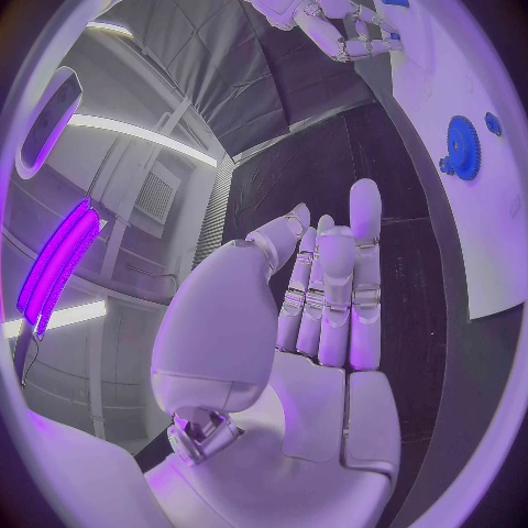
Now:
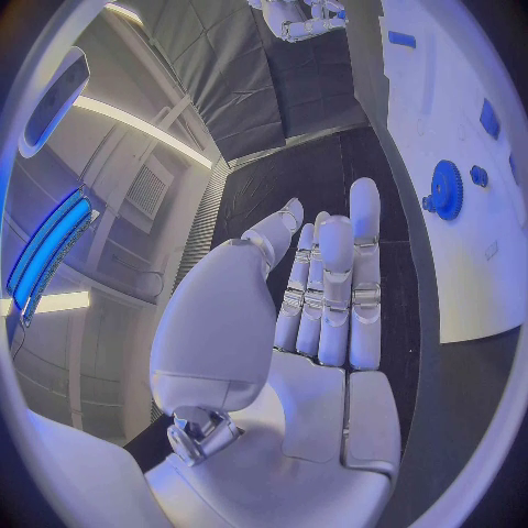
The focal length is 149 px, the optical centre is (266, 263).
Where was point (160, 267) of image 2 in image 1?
[173, 270]
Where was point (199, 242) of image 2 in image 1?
[210, 241]
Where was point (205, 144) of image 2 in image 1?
[208, 143]
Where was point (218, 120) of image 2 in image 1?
[218, 117]
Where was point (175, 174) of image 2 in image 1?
[182, 177]
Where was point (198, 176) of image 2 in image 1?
[205, 176]
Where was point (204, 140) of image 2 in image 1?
[207, 139]
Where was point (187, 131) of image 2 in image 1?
[189, 133]
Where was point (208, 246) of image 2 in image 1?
[218, 244]
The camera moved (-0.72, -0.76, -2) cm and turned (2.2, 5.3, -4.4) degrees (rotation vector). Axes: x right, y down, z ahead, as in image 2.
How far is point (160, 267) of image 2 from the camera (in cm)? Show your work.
In image 1: (173, 270)
Lens distortion: too large to triangulate
Depth by eye ~ 169.1 cm
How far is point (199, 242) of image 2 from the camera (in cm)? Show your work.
In image 1: (210, 241)
Lens distortion: small
Without the rotation = (210, 241) rotated by (-2.2, -5.3, 4.4) degrees = (196, 241)
Parallax in x = 196 - 199 = -3 px, too small to triangulate
Depth by eye ~ 134.2 cm
